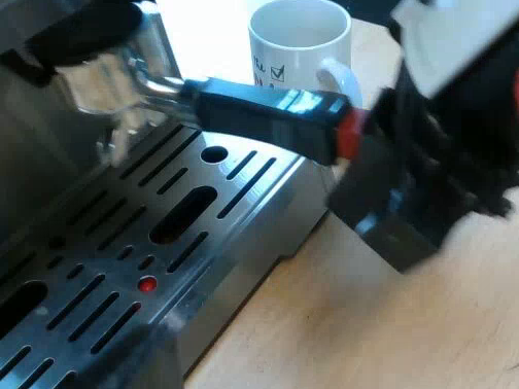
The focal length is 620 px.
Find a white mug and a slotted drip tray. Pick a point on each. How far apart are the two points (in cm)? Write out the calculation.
White mug: pixel (299, 38), depth ≈ 53.3 cm
Slotted drip tray: pixel (154, 250), depth ≈ 37.4 cm
Offset in the image plane ≈ 19.0 cm
Depth offset = 53.3 - 37.4 = 15.9 cm
Distance = √(offset in the image plane² + depth offset²) = √(19.0² + 15.9²) = 24.8 cm
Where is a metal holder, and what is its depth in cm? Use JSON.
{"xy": [103, 80], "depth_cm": 29.8}
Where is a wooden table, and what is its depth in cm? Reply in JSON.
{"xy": [412, 343], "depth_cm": 39.7}
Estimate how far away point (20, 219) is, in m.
0.378
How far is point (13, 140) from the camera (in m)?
0.358
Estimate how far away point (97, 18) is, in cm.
28.9
